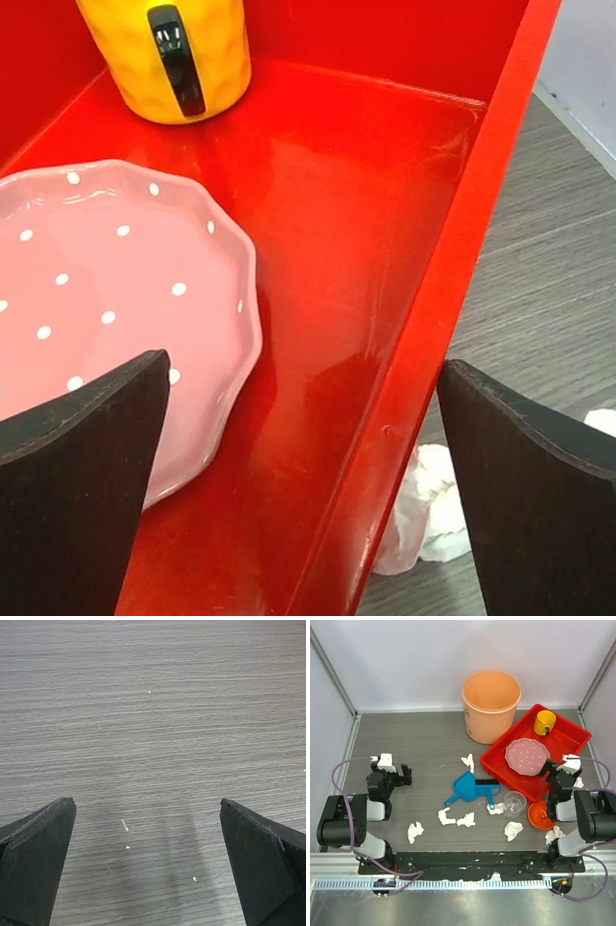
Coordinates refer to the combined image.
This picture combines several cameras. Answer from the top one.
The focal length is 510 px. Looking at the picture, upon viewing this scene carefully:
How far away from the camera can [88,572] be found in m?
0.10

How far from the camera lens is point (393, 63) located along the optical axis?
296mm

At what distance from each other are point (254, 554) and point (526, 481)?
0.412 feet

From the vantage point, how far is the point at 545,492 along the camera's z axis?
0.270 ft

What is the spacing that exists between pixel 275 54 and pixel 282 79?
0.067 ft

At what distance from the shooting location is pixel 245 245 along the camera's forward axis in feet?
0.76

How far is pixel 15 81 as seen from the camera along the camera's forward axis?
29.5 cm

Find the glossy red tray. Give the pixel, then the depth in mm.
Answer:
(466, 257), 155 mm

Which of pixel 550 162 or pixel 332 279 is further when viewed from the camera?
pixel 550 162

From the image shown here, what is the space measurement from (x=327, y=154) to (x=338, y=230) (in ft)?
0.17

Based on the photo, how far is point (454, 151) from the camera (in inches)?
10.87

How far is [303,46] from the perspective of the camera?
0.31m

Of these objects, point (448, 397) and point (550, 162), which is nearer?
point (448, 397)

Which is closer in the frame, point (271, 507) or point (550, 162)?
point (271, 507)

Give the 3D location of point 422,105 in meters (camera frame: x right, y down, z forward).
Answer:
(0.067, -0.119, 0.296)

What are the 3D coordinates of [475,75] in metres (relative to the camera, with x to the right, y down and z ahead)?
(0.094, -0.130, 0.282)

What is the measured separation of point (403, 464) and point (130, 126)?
26.8 centimetres

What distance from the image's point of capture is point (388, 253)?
9.76 inches
